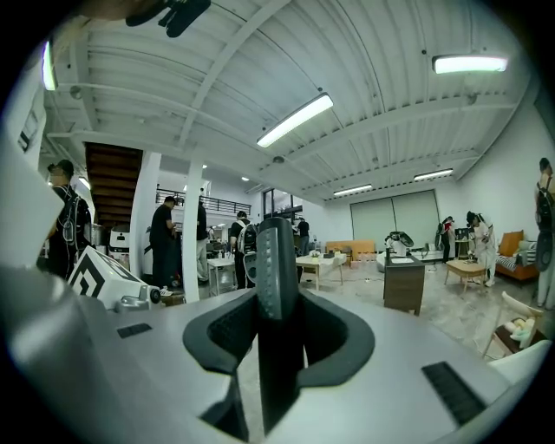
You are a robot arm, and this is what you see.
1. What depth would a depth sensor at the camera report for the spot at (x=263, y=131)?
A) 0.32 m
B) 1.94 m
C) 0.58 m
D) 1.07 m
B
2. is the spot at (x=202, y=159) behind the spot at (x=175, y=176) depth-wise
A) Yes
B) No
B
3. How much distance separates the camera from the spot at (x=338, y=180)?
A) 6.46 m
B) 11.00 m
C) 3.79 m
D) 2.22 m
C
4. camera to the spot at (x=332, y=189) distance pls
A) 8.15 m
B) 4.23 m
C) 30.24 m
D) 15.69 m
B
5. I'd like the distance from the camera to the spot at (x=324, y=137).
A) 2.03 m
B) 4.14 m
A
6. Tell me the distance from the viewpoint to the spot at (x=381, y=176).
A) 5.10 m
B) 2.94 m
B
